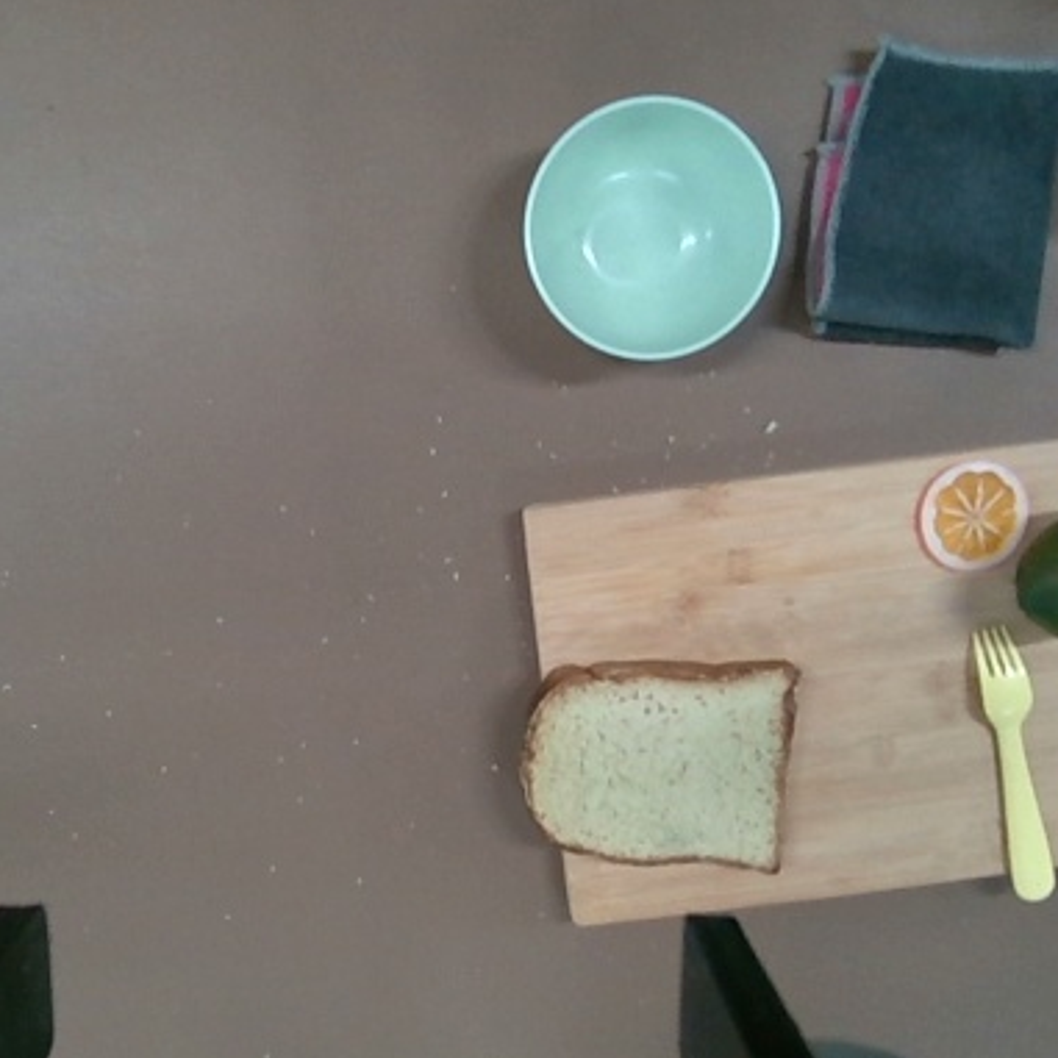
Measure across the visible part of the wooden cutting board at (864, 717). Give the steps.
Physical size ≈ 23.6 cm
Opposite edges: (833, 470), (886, 886)
Size in pixels = √((886 − 833)² + (886 − 470)²) = 419 px
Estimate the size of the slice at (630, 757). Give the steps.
Physical size ≈ 13.6 cm
Opposite edges: (526, 751), (784, 766)
Size in pixels = √((784 − 526)² + (766 − 751)²) = 258 px
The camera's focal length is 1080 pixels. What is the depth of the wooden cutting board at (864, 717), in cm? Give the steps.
Distance = focal length × physical size / size in pixels = 1080 × 23.6 / 419 = 60.8 cm
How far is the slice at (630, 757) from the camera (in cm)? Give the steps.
Distance = focal length × physical size / size in pixels = 1080 × 13.6 / 258 = 56.9 cm
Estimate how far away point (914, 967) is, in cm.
61.8
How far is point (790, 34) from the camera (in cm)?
53.7
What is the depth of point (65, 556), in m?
0.588
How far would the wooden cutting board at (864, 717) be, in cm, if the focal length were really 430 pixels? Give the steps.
Distance = focal length × physical size / size in pixels = 430 × 23.6 / 419 = 24.2 cm
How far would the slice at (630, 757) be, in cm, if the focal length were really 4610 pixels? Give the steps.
Distance = focal length × physical size / size in pixels = 4610 × 13.6 / 258 = 243.0 cm
